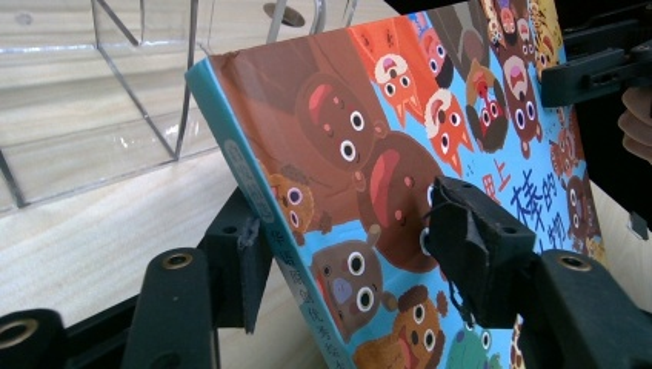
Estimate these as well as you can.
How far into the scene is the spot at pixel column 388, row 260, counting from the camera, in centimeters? 9.4 cm
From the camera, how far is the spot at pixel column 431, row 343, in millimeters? 100 mm
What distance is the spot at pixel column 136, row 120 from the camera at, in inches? 8.7 in
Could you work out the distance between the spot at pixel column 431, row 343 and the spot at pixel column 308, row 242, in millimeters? 54 mm
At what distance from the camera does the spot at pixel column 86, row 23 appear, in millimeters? 254 mm
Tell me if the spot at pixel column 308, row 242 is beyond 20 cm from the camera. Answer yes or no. no
